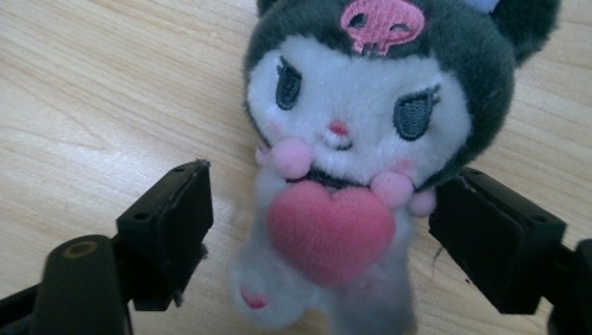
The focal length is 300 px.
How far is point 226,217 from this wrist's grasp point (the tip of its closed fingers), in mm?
39

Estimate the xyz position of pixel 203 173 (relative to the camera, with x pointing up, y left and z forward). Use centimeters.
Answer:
(-0.2, 2.8, 9.1)

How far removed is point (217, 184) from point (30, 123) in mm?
75

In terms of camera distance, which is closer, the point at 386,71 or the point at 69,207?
the point at 386,71

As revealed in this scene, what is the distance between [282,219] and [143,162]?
7.9cm

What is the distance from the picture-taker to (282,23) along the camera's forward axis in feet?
0.248

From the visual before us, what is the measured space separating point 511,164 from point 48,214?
189mm

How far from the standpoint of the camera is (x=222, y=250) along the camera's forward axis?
0.397 ft

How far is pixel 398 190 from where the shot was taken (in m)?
0.065

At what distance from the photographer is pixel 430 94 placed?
0.067 m

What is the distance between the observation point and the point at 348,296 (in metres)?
0.065

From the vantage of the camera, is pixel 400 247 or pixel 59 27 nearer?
pixel 400 247

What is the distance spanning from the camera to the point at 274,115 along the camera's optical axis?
0.076 metres

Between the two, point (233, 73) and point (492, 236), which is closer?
point (492, 236)

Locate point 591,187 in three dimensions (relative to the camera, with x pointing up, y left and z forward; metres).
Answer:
(-0.009, -0.124, 0.127)

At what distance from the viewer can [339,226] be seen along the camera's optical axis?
2.37 inches

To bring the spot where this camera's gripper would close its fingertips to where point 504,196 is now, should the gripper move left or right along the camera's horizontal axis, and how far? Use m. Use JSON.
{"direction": "right", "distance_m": 0.041}

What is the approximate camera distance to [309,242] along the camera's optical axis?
0.061 metres

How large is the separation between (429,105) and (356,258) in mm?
38

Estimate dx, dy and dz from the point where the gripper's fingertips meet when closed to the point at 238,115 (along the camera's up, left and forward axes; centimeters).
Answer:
(2.6, 3.1, 0.3)

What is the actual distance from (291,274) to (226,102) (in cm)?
7.4

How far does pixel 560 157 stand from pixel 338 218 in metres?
0.122

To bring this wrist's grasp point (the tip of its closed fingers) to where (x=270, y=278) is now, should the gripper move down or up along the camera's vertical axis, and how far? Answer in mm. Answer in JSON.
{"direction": "down", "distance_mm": 17}

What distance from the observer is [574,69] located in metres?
0.121

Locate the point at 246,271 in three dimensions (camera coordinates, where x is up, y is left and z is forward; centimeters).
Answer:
(-2.3, 1.1, 6.6)
